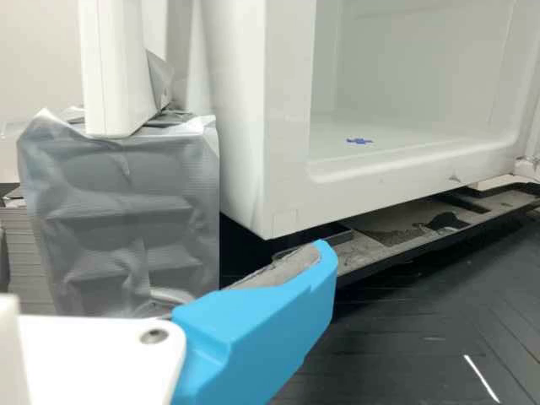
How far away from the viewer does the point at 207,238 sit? Around 0.214 m.
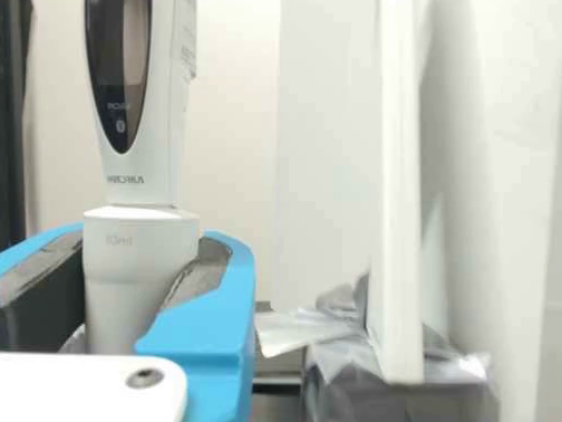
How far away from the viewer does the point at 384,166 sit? Around 0.266 m.
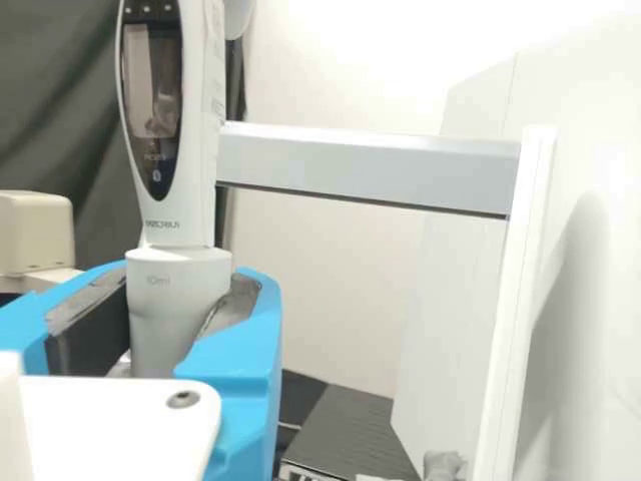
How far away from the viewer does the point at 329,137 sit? Around 0.321 m.
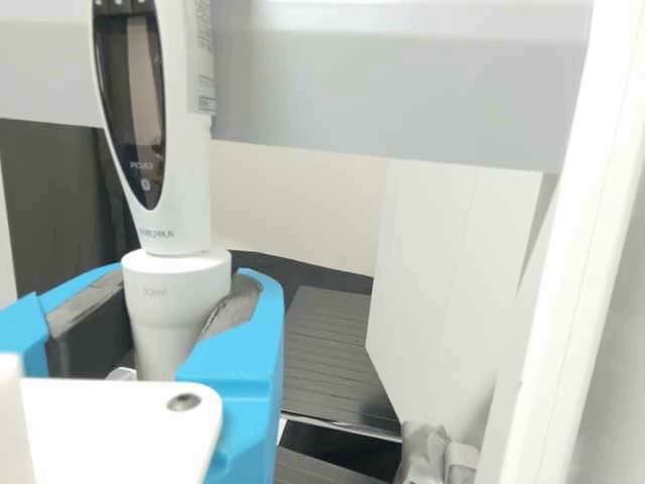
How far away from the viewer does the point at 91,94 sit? Around 0.172 m.
